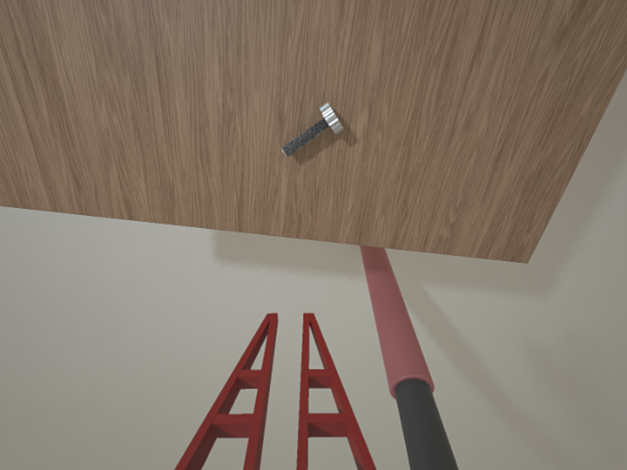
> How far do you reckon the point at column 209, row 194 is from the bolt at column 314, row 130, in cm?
Estimated: 18.8 cm.
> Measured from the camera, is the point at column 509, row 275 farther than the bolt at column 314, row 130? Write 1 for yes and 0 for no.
1
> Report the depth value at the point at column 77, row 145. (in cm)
It's roughly 42.1 cm from the lens.
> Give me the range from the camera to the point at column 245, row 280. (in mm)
It's roughly 1321 mm from the lens.
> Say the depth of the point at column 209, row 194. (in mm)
447 mm or so.
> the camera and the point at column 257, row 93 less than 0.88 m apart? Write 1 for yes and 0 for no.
1
